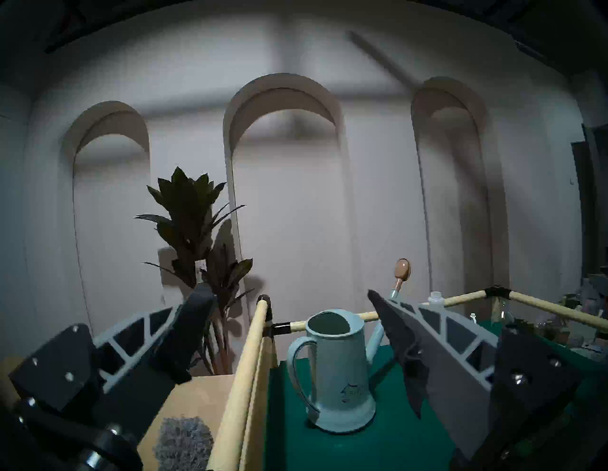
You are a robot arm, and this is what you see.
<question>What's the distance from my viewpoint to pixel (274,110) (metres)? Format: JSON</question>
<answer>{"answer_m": 1.63}</answer>
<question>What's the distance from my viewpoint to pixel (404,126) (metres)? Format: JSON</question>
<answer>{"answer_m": 1.53}</answer>
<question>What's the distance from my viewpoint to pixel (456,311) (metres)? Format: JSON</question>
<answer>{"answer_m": 1.80}</answer>
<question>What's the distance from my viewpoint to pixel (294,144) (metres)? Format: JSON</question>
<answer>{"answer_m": 1.65}</answer>
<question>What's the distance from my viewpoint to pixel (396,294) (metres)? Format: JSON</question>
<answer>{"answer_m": 0.56}</answer>
